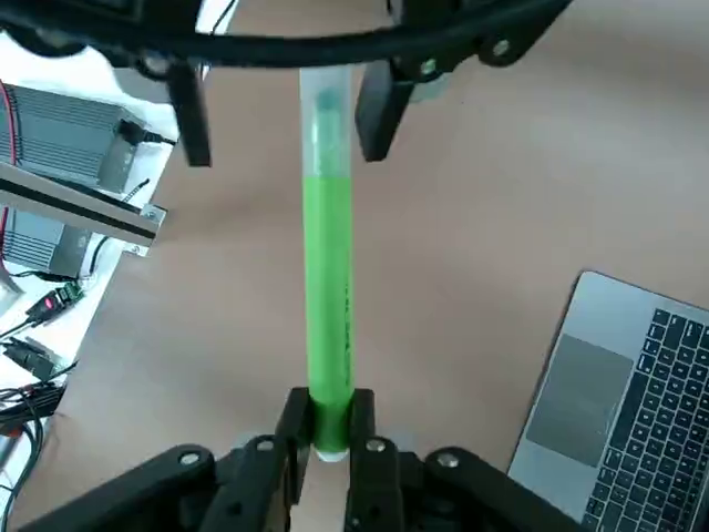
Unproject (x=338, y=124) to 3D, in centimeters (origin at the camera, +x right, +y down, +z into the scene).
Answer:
(-0.5, -4.4, 12.7)

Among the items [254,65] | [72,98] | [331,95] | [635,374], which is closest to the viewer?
[254,65]

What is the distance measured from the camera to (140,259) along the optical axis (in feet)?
2.094

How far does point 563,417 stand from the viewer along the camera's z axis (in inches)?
20.37

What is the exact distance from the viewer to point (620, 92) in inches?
21.95

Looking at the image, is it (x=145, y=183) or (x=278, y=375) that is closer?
(x=278, y=375)

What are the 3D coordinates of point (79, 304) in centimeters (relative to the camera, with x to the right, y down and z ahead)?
(-42.2, 4.9, 64.9)

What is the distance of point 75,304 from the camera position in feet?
2.131

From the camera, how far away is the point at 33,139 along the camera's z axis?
642 mm

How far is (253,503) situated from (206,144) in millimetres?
102

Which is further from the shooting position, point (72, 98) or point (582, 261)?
point (72, 98)

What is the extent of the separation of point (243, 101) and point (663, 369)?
26.27 inches

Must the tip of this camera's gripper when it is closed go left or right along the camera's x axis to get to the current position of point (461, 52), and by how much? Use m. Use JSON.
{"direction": "right", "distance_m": 0.035}

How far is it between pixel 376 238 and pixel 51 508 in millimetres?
602

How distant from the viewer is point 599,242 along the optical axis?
0.538 m

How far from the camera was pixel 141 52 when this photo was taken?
88mm

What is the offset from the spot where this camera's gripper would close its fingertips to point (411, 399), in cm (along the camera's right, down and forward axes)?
(7.9, 11.3, 39.4)

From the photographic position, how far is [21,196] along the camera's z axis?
0.418 meters

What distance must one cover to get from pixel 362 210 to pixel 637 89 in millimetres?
391

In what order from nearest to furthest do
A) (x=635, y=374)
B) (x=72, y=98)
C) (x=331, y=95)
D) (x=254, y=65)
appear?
(x=254, y=65) → (x=331, y=95) → (x=635, y=374) → (x=72, y=98)

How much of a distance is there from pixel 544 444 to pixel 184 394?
47.8 centimetres

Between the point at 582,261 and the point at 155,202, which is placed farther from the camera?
the point at 155,202

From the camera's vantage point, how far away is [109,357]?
62.6 cm

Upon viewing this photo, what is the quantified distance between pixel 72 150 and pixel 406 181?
0.491m

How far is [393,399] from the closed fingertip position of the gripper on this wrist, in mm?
417

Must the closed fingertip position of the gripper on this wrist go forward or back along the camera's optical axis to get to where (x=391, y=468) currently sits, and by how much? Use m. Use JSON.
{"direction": "back", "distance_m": 0.057}

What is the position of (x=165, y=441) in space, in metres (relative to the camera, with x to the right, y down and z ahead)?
(-0.266, 0.237, 0.595)
